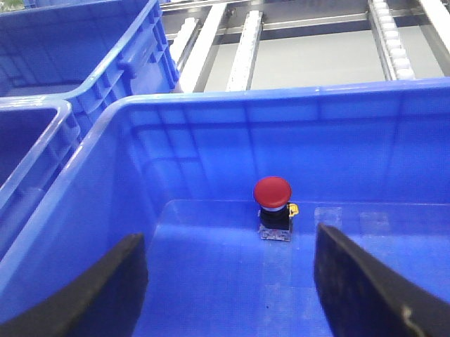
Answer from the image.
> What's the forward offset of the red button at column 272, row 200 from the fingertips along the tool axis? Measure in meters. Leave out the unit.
0.198
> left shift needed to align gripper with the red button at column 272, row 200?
No
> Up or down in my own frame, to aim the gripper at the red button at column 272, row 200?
down
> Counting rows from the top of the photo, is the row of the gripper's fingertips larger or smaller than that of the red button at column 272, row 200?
Larger
